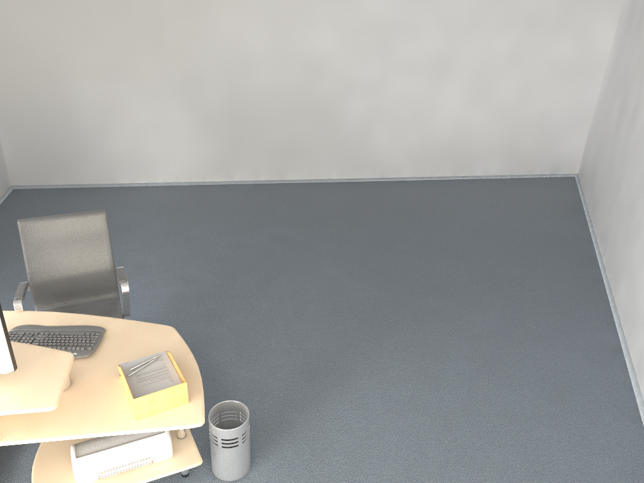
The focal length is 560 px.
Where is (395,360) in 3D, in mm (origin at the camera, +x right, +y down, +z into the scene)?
(510, 824, 3879)

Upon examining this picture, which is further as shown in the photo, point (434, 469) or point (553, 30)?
point (553, 30)

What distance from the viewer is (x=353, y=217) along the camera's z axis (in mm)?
5962

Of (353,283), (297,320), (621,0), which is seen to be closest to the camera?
(297,320)

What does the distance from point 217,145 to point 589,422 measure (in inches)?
185

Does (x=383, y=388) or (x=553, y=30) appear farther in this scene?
(x=553, y=30)

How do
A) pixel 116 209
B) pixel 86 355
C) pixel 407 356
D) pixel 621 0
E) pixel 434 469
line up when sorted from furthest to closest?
pixel 621 0 > pixel 116 209 > pixel 407 356 > pixel 434 469 > pixel 86 355

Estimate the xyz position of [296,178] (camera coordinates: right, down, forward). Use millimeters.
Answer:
(-310, -762, 6794)

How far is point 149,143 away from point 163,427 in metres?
4.61

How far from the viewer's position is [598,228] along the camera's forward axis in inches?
223

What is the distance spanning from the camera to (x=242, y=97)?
624 cm

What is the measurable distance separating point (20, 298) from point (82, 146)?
364 centimetres

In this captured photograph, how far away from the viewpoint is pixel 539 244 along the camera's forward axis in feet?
18.3

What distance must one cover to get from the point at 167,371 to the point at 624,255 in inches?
151

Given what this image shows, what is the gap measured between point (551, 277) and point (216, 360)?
3062 millimetres

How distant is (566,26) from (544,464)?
5.28 metres

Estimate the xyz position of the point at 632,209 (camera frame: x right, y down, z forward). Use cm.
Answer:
(256, -27, 460)

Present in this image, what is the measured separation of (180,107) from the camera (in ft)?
20.3

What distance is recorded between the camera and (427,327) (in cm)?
423

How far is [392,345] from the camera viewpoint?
402cm

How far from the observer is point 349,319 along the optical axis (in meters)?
4.28

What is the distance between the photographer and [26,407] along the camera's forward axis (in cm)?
215

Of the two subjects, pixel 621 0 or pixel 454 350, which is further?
pixel 621 0
